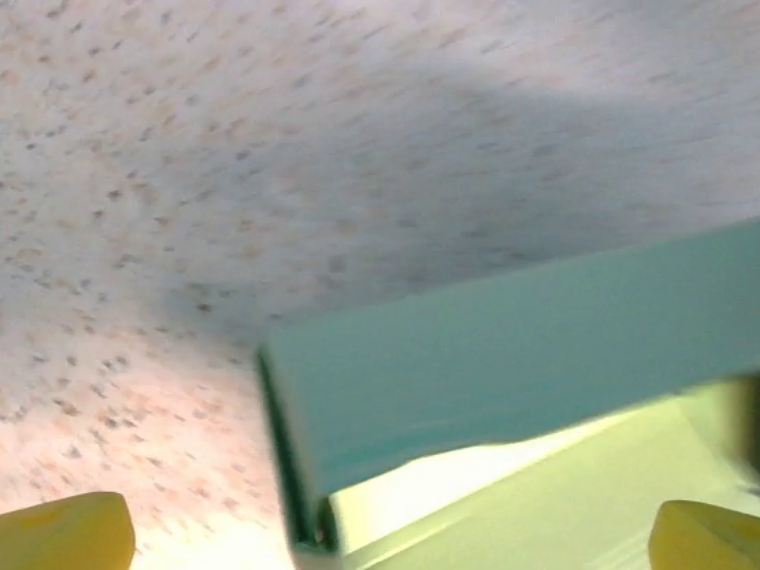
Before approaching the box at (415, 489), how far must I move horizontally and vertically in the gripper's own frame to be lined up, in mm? In gripper coordinates, pointing the fingers straight at the box at (415, 489) calls for a shift of 8 mm to the right and 50 mm down.
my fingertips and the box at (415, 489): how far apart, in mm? The fingertips are 79 mm from the box at (415, 489).
